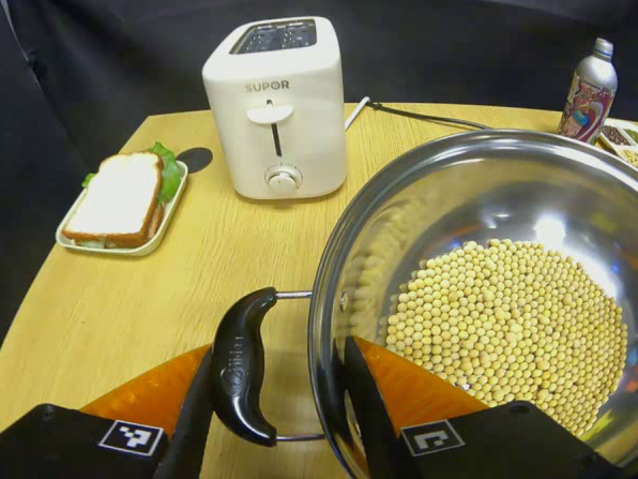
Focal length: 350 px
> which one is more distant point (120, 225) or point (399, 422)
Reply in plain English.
In this photo, of point (120, 225) and point (399, 422), the more distant one is point (120, 225).
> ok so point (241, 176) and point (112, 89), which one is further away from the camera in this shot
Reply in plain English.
Measured from the camera, the farther of point (241, 176) and point (112, 89) is point (112, 89).
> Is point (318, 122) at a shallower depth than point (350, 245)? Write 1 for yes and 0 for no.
0
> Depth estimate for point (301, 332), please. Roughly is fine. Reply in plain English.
Looking through the camera, point (301, 332) is about 25 cm away.
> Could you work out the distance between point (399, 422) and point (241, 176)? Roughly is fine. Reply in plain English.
The segment joining point (399, 422) and point (241, 176) has a length of 29 cm.
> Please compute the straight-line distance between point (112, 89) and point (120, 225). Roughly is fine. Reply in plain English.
The distance of point (112, 89) from point (120, 225) is about 44 cm.
